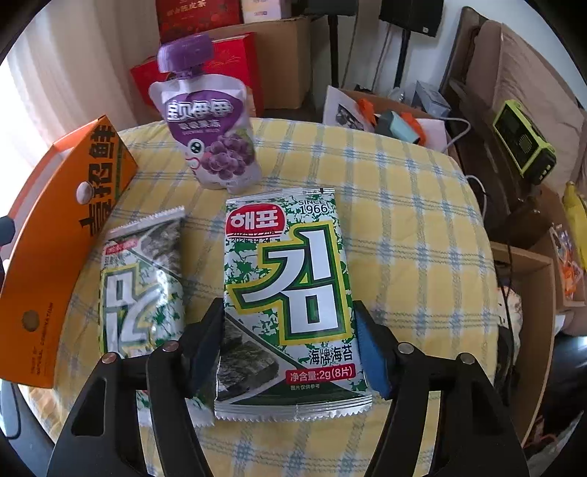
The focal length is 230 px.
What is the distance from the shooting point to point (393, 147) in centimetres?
18.8

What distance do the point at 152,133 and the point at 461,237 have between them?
34.4 centimetres

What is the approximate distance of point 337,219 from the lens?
0.438 feet

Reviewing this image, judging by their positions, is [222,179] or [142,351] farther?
[222,179]

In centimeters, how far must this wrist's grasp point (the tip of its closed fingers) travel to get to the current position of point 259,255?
3.5

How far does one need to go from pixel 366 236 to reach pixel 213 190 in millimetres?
120

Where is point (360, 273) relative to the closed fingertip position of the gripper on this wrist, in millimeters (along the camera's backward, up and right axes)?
(-3, 18, 43)

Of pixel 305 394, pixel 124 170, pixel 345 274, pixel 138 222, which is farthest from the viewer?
pixel 124 170

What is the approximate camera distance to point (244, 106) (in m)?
0.105

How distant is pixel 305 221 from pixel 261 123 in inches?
5.58

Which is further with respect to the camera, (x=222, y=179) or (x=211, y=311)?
(x=222, y=179)

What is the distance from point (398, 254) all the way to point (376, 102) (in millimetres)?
527

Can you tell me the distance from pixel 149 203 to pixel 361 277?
180 millimetres

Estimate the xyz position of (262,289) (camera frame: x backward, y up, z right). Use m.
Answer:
(-0.114, -0.024, -0.013)

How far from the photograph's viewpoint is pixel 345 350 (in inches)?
3.68

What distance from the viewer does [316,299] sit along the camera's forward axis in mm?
109

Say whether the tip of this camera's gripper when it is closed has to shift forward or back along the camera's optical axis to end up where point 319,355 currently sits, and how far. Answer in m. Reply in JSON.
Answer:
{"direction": "back", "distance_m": 0.035}

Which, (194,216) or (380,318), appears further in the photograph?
(194,216)

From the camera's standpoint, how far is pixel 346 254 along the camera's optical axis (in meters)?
0.138

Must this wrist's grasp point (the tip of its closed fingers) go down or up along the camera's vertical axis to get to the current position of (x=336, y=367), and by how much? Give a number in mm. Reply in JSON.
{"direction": "down", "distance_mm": 20}

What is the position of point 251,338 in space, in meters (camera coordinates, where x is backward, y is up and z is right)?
(-0.100, -0.045, -0.018)

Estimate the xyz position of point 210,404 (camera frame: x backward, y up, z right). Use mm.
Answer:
(-91, -84, -40)

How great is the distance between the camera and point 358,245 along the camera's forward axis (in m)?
0.141

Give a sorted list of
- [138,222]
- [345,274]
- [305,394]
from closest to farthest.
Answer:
[305,394]
[345,274]
[138,222]

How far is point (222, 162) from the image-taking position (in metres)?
0.144

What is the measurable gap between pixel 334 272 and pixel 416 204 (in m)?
0.097

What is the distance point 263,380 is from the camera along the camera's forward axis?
0.088 meters
